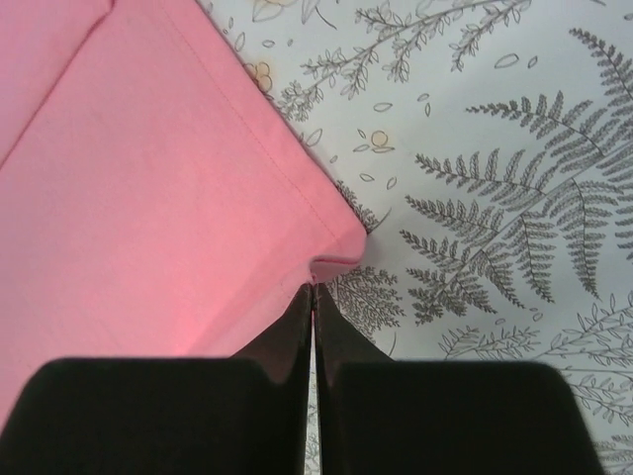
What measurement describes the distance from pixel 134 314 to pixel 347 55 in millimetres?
233

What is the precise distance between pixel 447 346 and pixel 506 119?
0.386ft

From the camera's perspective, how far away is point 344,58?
0.561ft

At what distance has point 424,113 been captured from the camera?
6.62 inches

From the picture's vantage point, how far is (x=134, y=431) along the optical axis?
0.030m

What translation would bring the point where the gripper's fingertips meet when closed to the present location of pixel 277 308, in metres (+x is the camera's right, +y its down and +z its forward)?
(-0.022, 0.021, 0.084)

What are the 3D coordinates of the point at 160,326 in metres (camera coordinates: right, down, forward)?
(-0.113, 0.061, 0.281)

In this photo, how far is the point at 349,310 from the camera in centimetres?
22.0

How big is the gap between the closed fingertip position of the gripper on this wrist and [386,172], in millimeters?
71

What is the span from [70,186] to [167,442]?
0.282 metres

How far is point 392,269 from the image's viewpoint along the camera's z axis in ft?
0.661

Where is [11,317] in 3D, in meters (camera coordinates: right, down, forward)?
(-0.275, 0.068, 0.345)

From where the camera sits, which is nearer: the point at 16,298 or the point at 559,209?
the point at 559,209

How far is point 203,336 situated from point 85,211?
0.118 m

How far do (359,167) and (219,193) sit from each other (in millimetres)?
83

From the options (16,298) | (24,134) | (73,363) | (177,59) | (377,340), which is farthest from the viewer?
(16,298)

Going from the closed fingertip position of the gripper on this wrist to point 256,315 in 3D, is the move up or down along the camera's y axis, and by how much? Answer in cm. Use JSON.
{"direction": "down", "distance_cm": 2.6}

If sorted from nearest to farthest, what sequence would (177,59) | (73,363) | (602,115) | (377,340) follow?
(73,363), (602,115), (177,59), (377,340)

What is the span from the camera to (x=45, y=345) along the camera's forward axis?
34.4 centimetres

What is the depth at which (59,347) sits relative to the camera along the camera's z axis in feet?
1.110

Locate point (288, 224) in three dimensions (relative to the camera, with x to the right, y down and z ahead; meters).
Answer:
(-0.016, -0.010, 0.212)

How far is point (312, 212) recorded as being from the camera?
20.4 centimetres

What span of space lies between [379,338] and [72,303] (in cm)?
24.7

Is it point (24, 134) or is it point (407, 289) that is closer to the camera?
point (407, 289)

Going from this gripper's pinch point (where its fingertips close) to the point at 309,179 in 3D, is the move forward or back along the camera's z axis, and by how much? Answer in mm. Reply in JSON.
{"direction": "forward", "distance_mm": 49}

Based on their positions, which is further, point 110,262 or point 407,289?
point 110,262

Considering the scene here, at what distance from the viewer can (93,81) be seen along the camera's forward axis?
0.727 feet
